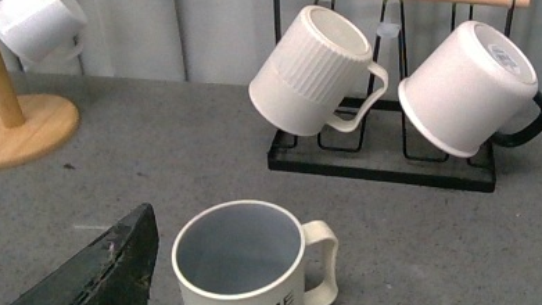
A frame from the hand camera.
Question: Estimate the left/right move needed to align the gripper with the cup near x=236, y=257. Measure in inches.
Answer: 3.0 in left

Question: Say the depth of the cup near x=236, y=257. Measure in inches.
Answer: 16.1 in

Question: In the wrist image, what vertical offset does the cup near x=236, y=257 have from the end effector's pointing axis? Measure in inches.
Answer: 9.4 in down

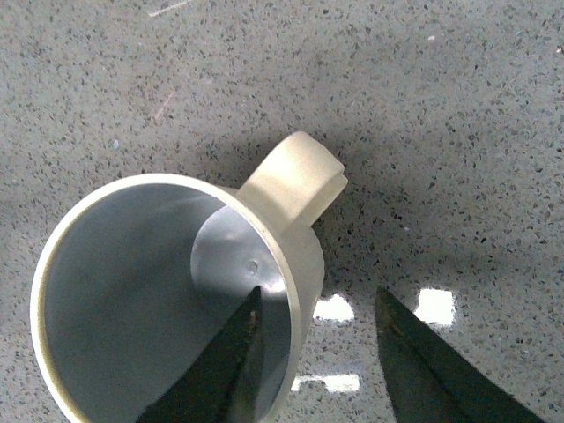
Question: Estimate the left/right move needed to align the gripper with the cup. Measure in inches.
Answer: 2.7 in left

Question: Say the depth of the cup. Measure in inches.
Answer: 5.4 in

Question: In the wrist image, what vertical offset does the cup have from the end effector's pointing axis? Measure in inches.
Answer: 1.0 in down

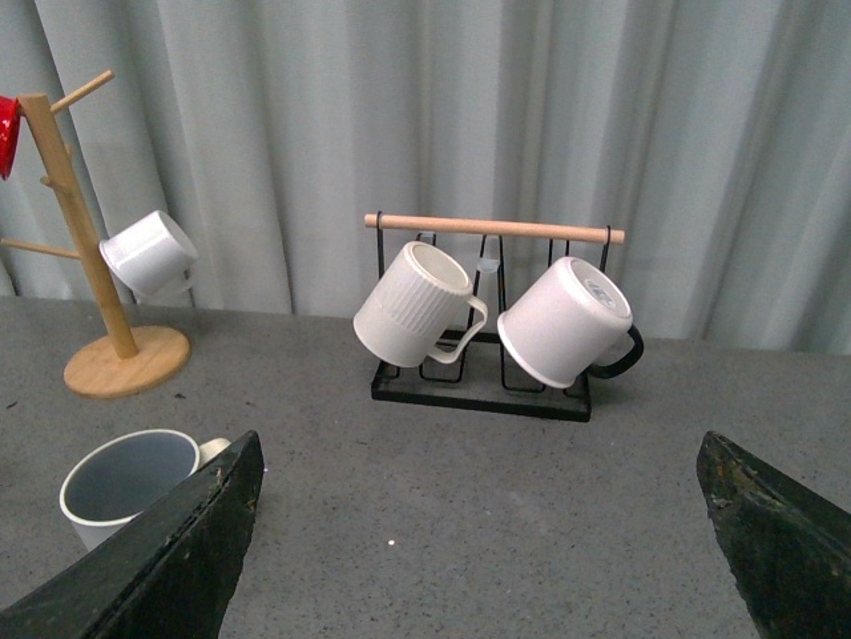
Question: Estimate the left/right move needed to align the gripper with the cup near x=423, y=289. Measure in inches.
Answer: 0.5 in left

Question: Say the depth of the cup near x=423, y=289. Measure in inches.
Answer: 18.5 in

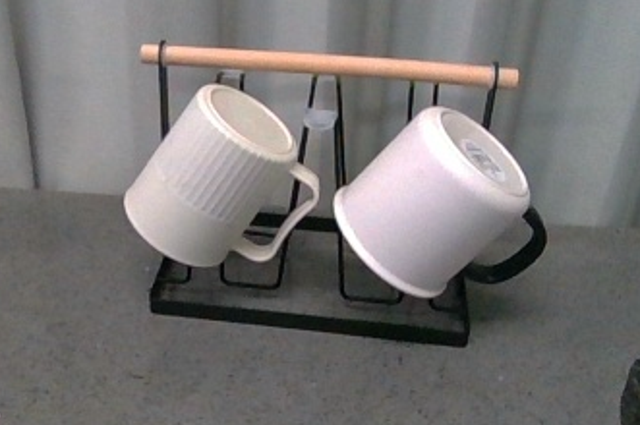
Question: Estimate the left/right move needed to align the gripper with the cup near x=223, y=157. Measure in inches.
Answer: 0.5 in left

Question: Say the depth of the cup near x=223, y=157. Measure in inches.
Answer: 18.5 in

